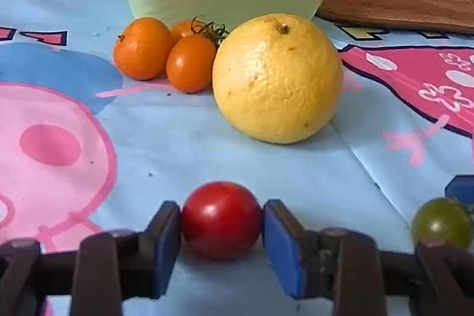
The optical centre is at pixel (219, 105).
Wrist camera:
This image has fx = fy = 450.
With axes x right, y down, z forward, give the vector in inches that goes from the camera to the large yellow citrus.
(0.9, -0.6, 7.8)
